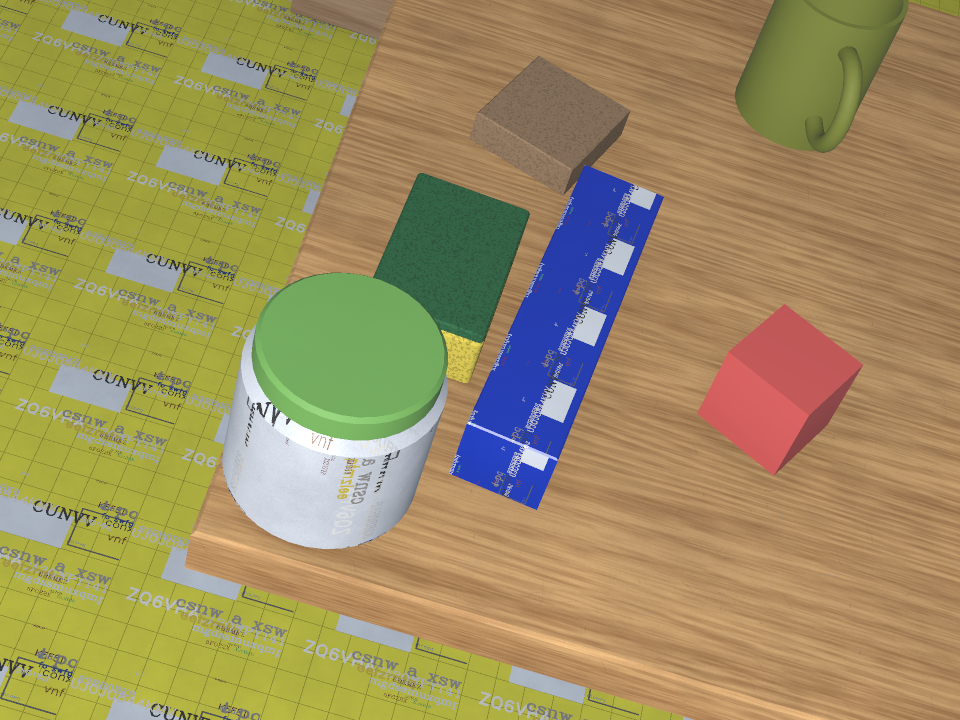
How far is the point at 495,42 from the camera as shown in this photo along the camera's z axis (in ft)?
3.486

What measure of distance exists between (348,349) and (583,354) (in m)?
0.144

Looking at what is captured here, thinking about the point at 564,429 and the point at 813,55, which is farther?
the point at 813,55

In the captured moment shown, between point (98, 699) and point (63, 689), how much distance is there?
34mm

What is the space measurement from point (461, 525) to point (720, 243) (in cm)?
24.9

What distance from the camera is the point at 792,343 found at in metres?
0.894

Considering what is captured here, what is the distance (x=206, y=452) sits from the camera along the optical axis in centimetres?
196.9

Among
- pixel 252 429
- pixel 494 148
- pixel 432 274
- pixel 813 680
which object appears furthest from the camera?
pixel 494 148

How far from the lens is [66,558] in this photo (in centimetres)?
185.0

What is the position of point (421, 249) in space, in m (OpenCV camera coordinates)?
(-0.028, -0.053, 0.894)

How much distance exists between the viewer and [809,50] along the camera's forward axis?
1011 mm

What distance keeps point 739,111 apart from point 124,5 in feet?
4.843

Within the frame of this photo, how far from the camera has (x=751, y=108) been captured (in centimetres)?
106.0

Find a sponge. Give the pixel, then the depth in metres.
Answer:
(454, 261), 0.894 metres

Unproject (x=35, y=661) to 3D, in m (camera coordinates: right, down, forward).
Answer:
(-0.424, 0.288, 1.772)

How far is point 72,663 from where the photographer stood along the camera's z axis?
5.836 feet

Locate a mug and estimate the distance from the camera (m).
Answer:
[815,68], 1.017 m

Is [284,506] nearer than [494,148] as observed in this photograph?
Yes

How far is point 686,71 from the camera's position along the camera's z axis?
1084 mm
